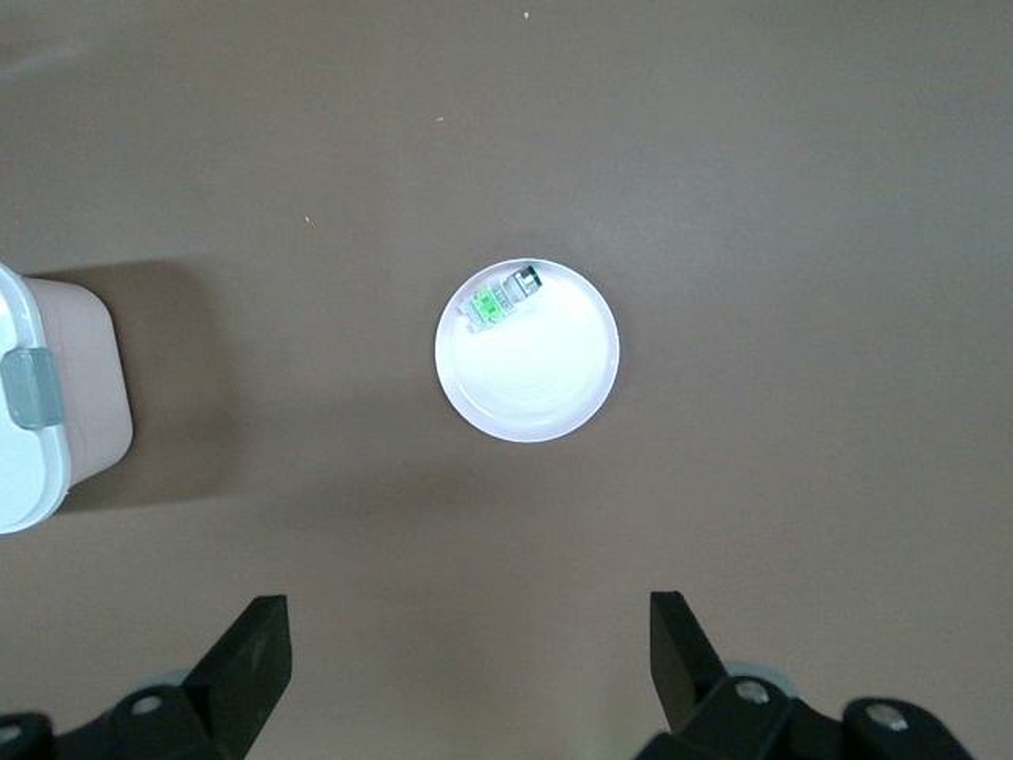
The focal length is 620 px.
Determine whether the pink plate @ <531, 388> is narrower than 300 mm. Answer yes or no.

Yes.

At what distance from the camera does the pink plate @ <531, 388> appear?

634 mm.

